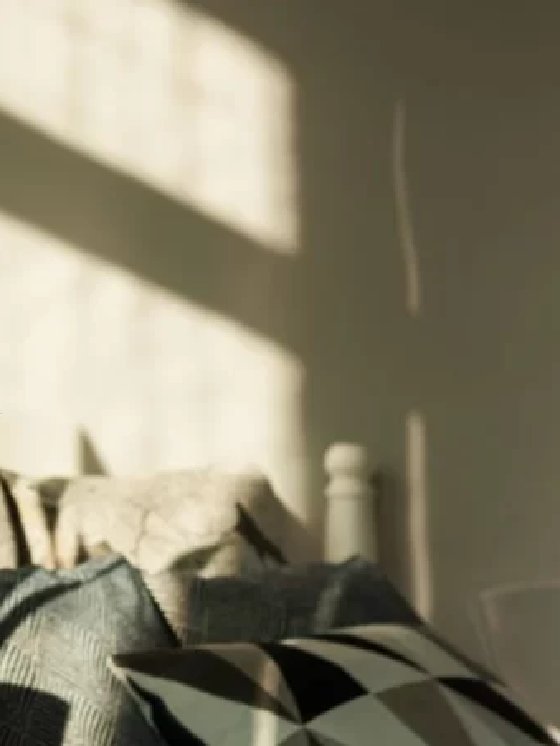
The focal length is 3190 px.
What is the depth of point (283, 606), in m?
2.710
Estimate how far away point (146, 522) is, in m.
2.967
